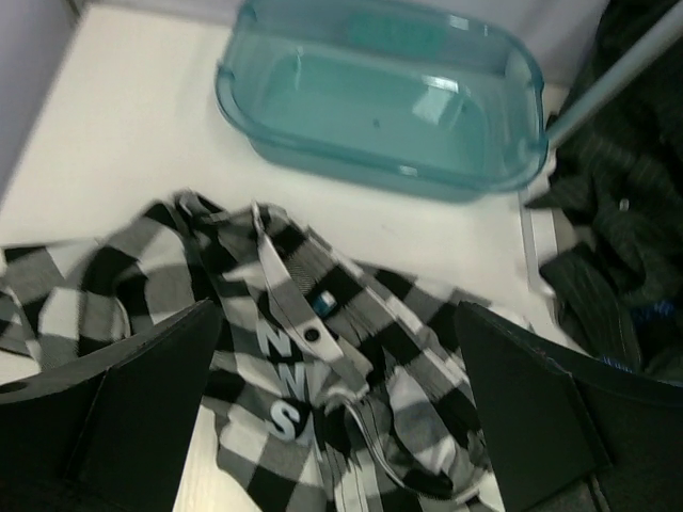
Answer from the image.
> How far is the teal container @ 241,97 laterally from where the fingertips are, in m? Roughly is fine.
For the teal container @ 241,97: 0.11 m left.
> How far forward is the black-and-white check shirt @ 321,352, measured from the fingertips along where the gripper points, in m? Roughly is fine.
Around 0.07 m forward.
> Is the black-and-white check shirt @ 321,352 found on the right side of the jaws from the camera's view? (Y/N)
N
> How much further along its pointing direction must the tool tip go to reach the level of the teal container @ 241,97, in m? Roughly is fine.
Close to 0.35 m.
